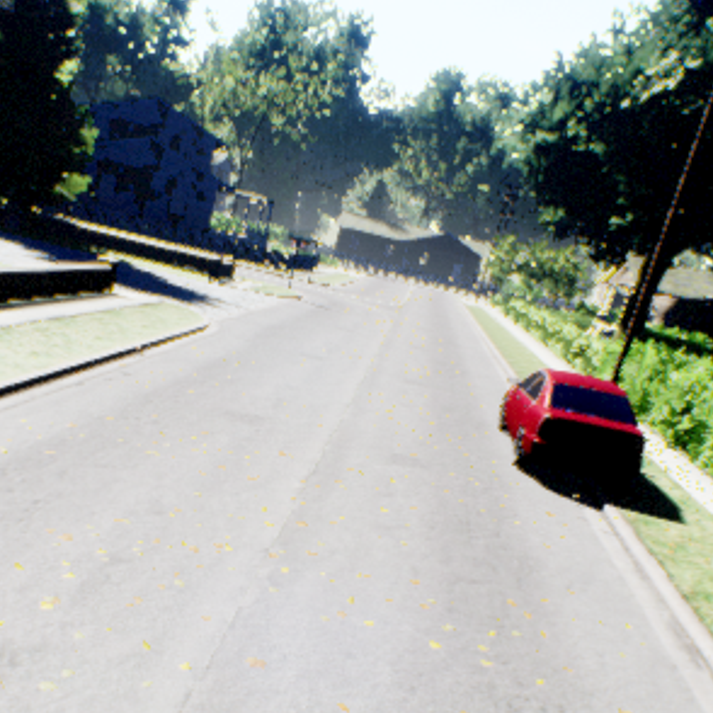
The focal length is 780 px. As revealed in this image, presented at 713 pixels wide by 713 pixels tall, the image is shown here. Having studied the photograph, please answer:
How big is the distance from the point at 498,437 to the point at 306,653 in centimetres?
1071

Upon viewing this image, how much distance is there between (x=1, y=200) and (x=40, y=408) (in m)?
31.1

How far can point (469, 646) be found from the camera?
6.50 m

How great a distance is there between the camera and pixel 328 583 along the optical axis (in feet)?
23.1

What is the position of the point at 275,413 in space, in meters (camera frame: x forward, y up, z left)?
(13.18, -1.02, 1.42)

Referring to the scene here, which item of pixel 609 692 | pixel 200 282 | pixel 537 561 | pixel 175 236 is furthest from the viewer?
pixel 175 236

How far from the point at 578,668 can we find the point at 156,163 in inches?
2188

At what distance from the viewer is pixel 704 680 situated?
278 inches

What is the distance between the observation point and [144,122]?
2595 inches

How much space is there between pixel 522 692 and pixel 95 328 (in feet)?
42.1

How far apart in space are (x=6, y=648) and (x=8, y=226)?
1406 inches

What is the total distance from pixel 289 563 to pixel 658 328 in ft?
183

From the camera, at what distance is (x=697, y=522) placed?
12.5 meters

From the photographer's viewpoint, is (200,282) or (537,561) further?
(200,282)

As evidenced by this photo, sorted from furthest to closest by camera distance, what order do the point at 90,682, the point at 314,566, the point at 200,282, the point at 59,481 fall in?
the point at 200,282
the point at 59,481
the point at 314,566
the point at 90,682

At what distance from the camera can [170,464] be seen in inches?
364

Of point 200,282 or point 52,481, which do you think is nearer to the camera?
point 52,481

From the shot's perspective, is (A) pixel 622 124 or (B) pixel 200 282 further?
(A) pixel 622 124

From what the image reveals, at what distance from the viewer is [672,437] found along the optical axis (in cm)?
1913

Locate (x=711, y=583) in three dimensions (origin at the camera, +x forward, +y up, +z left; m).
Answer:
(9.60, -2.84, -4.35)

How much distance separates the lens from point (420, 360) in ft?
82.1

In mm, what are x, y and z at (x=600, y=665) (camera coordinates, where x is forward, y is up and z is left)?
(6797, -2791, -2178)

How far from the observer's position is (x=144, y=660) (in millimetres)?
5014
